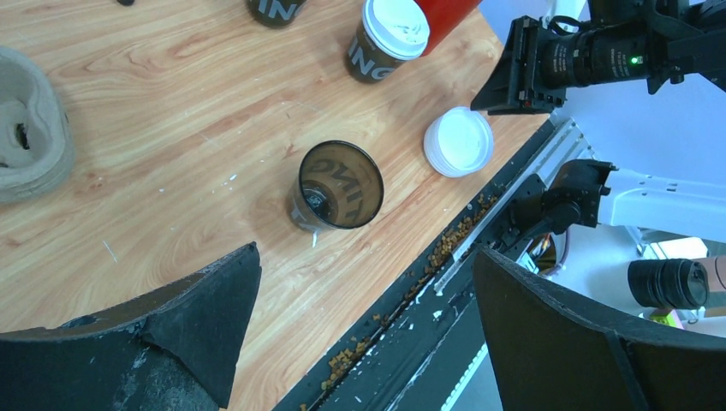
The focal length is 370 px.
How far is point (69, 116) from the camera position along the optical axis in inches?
13.43

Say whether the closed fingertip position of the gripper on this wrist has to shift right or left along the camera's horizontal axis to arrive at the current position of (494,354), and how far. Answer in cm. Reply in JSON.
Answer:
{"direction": "right", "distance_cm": 4.4}

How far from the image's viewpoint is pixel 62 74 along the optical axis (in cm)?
34.7

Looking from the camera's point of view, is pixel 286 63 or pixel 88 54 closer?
pixel 88 54

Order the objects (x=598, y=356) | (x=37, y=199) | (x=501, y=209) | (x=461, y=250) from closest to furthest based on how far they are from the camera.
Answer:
(x=598, y=356)
(x=37, y=199)
(x=461, y=250)
(x=501, y=209)

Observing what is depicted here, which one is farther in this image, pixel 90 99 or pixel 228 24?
pixel 228 24

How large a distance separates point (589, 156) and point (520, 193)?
0.264m

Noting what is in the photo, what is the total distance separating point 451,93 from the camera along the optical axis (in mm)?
603

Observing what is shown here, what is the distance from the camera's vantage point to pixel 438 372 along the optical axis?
456mm

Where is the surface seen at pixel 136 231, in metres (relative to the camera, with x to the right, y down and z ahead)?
(-0.218, 0.021, 0.343)

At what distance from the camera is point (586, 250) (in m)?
0.673

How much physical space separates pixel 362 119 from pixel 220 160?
7.75 inches

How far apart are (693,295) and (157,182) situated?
2.714 feet

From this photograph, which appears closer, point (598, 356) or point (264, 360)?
point (598, 356)

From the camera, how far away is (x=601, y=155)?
0.768 m

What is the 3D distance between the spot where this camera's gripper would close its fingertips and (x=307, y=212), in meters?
0.199

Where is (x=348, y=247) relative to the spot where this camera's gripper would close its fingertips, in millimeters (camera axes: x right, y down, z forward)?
(-24, 29, 295)

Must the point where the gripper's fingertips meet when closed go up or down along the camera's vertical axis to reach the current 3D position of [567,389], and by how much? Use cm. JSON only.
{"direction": "down", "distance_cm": 2.2}

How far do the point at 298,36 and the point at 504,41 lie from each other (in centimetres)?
44.8

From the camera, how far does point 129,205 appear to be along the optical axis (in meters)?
0.346

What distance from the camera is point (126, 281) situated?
0.330 metres

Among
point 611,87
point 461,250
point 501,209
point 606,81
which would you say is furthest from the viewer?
point 611,87

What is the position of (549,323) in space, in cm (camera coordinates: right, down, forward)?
(4.3, 2.7, 8.8)

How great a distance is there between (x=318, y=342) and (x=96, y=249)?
0.228 m

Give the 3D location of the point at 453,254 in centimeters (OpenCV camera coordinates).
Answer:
(11.7, 6.4, 52.1)

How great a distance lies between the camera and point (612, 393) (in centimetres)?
6.6

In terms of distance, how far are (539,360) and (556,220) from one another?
466 mm
